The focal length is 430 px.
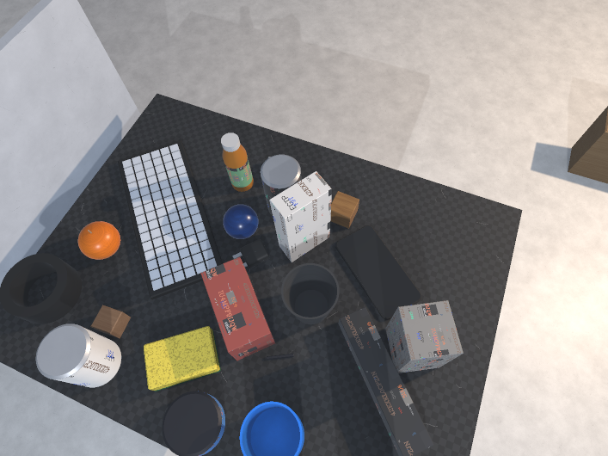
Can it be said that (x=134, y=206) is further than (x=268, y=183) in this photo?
Yes

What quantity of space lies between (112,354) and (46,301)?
14.3 centimetres

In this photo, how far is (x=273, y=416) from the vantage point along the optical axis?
638mm

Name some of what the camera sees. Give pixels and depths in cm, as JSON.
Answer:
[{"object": "bottle", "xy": [236, 163], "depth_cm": 73.1}, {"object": "box", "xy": [385, 385], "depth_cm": 62.0}, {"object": "can", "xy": [77, 356], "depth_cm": 58.1}]

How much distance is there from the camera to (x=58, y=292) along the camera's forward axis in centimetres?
68.7

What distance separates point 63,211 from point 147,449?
0.70 metres

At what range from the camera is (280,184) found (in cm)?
67.5

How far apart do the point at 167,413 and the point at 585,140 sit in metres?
1.56

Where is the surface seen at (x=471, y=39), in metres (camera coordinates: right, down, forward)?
(0.739, -0.833, 1.852)

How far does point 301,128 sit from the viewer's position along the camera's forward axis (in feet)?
5.46

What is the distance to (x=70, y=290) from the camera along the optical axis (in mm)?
707

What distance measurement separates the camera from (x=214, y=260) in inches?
28.97

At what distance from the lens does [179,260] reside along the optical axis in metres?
0.74

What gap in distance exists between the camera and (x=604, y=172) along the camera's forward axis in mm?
1470

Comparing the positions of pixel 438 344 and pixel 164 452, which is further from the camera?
pixel 164 452

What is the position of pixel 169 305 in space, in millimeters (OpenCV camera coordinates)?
(-226, 130, 721)

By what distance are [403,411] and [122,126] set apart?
34.35 inches

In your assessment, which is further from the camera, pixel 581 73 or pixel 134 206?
pixel 581 73
